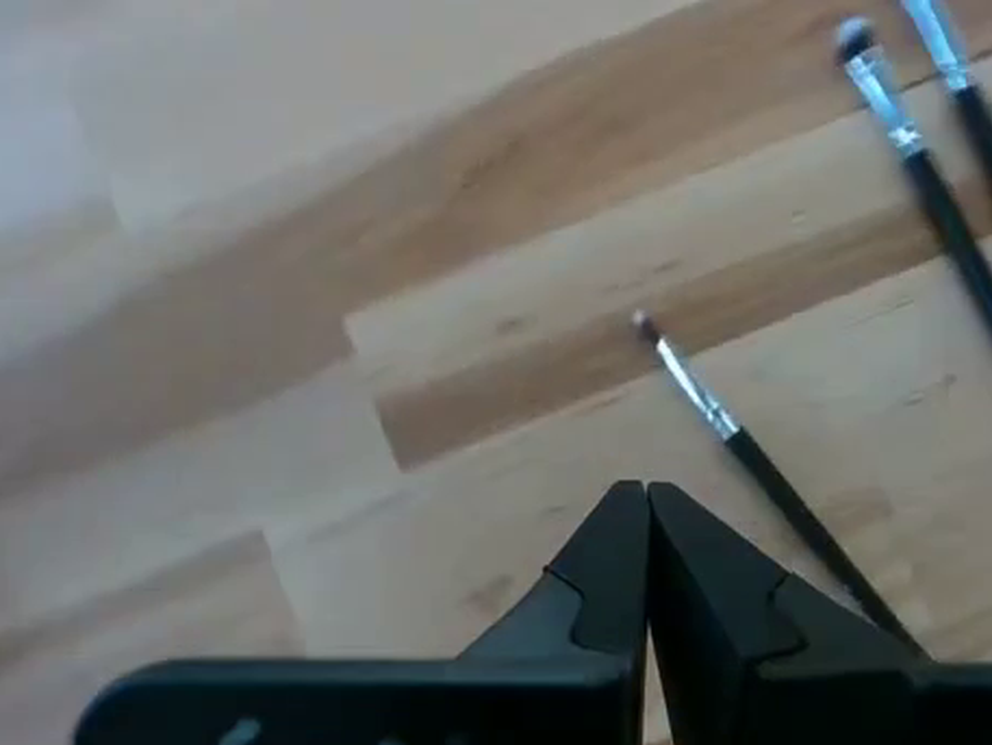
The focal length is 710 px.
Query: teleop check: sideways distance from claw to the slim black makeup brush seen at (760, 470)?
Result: Maybe 0.034 m to the right.
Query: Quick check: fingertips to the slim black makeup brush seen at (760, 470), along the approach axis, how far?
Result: Estimated 0.067 m.
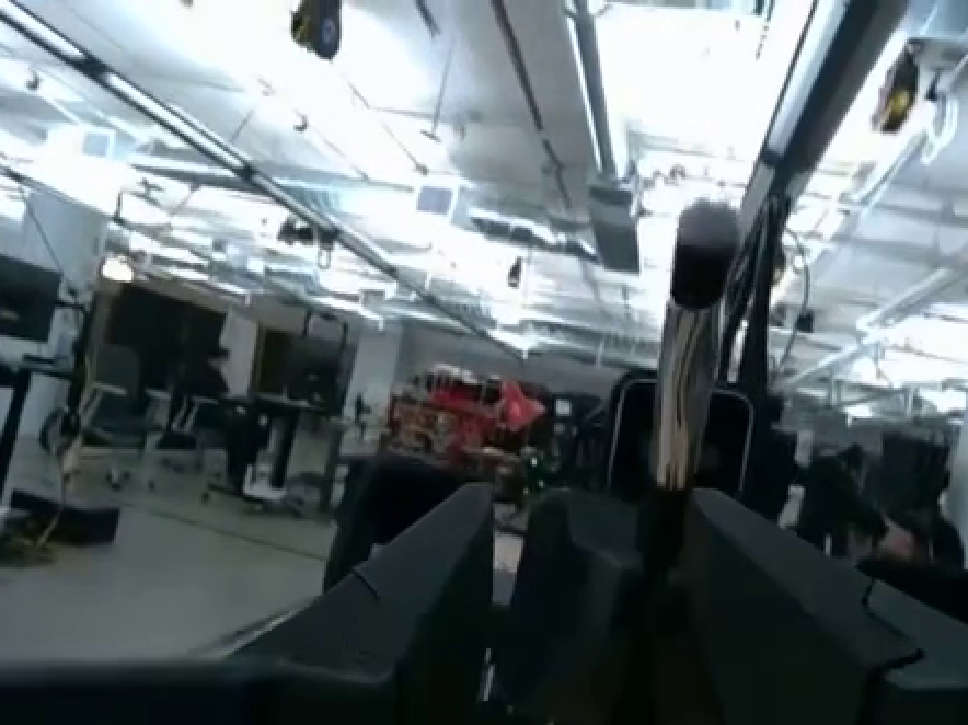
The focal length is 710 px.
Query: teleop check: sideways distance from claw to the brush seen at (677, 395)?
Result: Maybe 0.011 m to the right.
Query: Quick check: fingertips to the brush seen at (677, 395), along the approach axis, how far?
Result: Estimated 0.006 m.
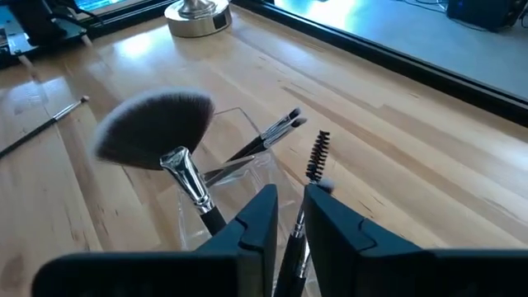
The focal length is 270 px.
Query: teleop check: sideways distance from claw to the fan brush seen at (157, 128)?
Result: Maybe 0.076 m to the left.
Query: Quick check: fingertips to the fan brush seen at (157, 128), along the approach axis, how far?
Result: Estimated 0.054 m.
